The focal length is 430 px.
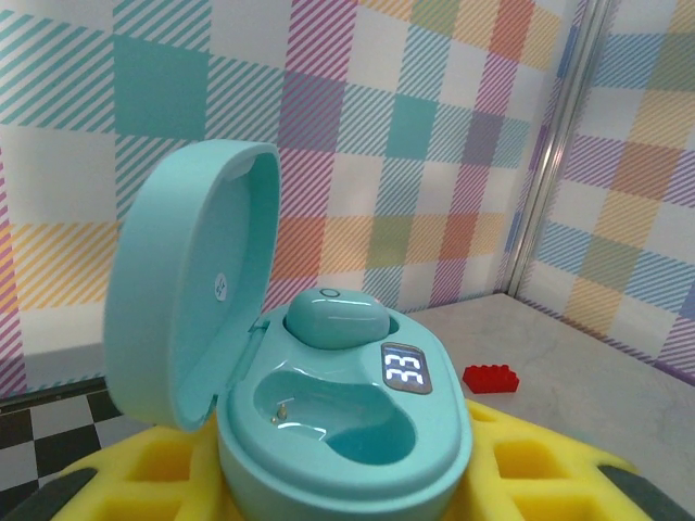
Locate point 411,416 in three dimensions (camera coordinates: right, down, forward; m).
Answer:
(0.010, 0.023, 0.064)

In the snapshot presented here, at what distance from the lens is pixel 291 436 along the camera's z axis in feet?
0.191

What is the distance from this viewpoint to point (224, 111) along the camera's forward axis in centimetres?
46.2

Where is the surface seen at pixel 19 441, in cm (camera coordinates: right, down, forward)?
(-24.1, 13.4, 31.6)

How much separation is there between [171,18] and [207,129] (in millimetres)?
107

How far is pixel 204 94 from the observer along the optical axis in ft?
1.461

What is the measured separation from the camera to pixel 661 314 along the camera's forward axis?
0.739 metres

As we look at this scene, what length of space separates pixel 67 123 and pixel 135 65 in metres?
0.082

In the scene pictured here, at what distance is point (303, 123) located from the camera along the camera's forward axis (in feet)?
1.718

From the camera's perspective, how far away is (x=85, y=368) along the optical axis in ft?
1.530

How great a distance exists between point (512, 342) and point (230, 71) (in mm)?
569

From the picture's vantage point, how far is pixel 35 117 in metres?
0.370

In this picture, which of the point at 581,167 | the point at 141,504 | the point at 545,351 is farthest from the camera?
the point at 581,167

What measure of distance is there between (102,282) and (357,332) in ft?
1.470

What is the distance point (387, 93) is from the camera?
58.2 centimetres

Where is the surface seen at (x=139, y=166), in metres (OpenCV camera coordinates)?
(-0.206, -0.097, 0.432)

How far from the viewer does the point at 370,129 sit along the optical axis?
58.7 centimetres

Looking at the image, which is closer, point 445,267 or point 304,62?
point 304,62

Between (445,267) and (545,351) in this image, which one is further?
(445,267)

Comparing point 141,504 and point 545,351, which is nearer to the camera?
point 141,504

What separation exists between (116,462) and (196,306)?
25 mm

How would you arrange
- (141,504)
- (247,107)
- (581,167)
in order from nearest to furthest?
(141,504), (247,107), (581,167)

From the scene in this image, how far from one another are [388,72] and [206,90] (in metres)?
0.250
